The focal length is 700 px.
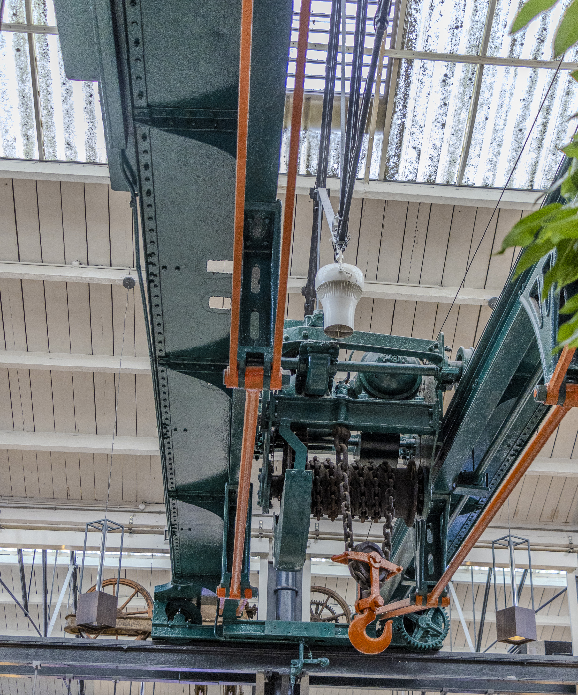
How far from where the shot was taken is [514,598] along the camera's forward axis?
11.5 m

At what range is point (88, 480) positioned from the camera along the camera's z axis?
15680 millimetres

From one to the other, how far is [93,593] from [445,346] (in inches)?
250

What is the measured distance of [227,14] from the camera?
3711 millimetres

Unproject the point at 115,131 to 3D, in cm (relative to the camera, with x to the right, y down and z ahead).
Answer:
(-102, -126, 411)

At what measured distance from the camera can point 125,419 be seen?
14.7 m

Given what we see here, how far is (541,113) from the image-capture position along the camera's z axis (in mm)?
11133

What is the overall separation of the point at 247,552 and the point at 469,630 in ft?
40.3

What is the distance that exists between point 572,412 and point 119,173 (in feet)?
41.8

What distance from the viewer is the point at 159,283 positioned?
16.0 ft

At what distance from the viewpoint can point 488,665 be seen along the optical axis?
25.9ft

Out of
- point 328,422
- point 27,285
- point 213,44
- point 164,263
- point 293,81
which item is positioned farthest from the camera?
point 27,285

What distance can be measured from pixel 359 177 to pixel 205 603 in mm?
7174

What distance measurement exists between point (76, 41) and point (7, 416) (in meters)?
12.2

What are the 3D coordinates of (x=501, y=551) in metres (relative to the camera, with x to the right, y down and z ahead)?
(4.50, 4.32, 14.86)

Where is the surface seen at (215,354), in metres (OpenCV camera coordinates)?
(-0.57, 0.06, 5.43)

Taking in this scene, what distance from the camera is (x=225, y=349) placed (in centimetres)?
541

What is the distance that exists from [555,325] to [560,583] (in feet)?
48.7

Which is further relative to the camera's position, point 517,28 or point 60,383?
point 60,383

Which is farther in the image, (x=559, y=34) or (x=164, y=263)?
(x=164, y=263)

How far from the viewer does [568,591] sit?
14.6 meters

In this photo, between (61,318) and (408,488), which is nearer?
(408,488)

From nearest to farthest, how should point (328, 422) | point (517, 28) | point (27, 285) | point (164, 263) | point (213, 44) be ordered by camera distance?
point (517, 28) < point (213, 44) < point (164, 263) < point (328, 422) < point (27, 285)
